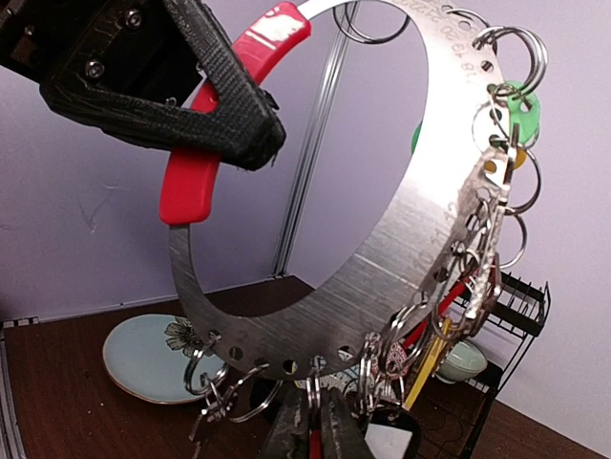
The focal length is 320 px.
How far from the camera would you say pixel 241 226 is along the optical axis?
76.4 centimetres

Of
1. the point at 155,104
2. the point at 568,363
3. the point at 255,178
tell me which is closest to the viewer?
the point at 155,104

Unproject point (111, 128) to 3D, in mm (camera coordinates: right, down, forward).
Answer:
(-63, -31, 86)

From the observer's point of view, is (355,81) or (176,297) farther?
(355,81)

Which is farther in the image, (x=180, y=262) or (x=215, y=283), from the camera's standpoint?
(x=215, y=283)

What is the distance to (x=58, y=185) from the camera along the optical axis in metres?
0.43

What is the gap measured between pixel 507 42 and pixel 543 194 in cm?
32.3

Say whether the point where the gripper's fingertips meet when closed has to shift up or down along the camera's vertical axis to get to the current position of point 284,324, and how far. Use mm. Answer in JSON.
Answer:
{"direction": "up", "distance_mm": 27}

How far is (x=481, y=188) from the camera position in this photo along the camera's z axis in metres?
0.08

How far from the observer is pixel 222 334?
0.10m

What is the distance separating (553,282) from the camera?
480 mm

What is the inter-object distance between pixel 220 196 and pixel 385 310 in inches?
25.65

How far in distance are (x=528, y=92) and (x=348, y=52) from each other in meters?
0.80

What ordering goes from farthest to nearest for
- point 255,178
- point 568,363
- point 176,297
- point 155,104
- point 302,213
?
1. point 302,213
2. point 255,178
3. point 176,297
4. point 568,363
5. point 155,104

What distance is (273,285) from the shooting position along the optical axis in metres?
0.79

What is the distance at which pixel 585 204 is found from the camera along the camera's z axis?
1.441 feet

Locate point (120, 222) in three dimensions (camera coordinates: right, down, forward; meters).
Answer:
(-0.354, -0.008, 0.537)

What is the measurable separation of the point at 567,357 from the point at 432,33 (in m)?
0.66

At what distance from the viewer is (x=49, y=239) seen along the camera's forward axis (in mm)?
437

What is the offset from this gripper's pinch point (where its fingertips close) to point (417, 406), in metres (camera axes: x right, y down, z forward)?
(0.178, 0.244, 0.369)

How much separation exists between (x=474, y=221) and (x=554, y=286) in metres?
0.59

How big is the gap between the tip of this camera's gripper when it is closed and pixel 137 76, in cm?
12.4

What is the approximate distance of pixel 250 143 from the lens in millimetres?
82

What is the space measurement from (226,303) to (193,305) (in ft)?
1.92

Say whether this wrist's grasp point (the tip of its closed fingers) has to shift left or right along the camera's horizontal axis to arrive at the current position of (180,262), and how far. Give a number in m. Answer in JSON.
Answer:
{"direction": "left", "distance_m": 0.042}

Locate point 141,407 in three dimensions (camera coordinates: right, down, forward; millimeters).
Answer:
(-221, 238, 341)
